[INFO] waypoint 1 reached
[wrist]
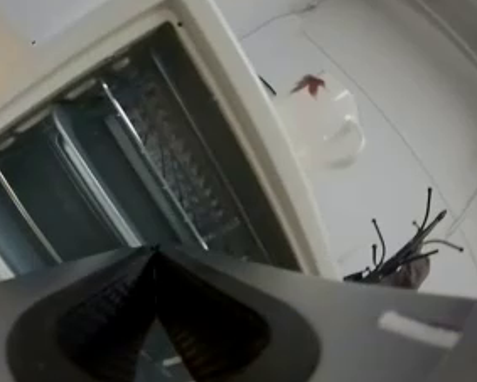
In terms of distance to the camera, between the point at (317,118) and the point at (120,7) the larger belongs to the point at (317,118).
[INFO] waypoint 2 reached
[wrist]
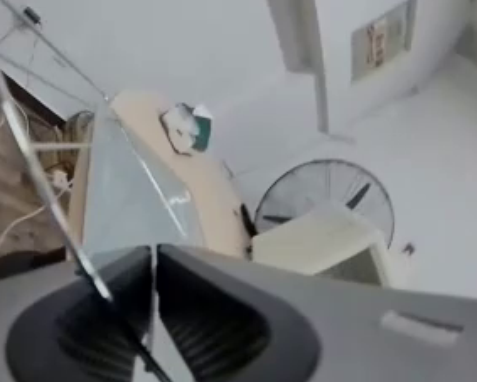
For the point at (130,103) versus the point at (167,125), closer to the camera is the point at (130,103).
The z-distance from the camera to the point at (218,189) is 28.6 in.
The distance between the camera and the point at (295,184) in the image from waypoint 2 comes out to 55.6 in.
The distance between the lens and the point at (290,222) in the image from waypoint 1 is 7.7 in.
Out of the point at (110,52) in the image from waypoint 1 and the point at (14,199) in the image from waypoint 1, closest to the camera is the point at (110,52) in the image from waypoint 1.
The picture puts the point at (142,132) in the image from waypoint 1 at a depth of 6.5 in.
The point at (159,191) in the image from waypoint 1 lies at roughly 7.3 in from the camera.
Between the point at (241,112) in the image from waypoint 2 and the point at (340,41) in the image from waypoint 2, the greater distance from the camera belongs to the point at (241,112) in the image from waypoint 2.
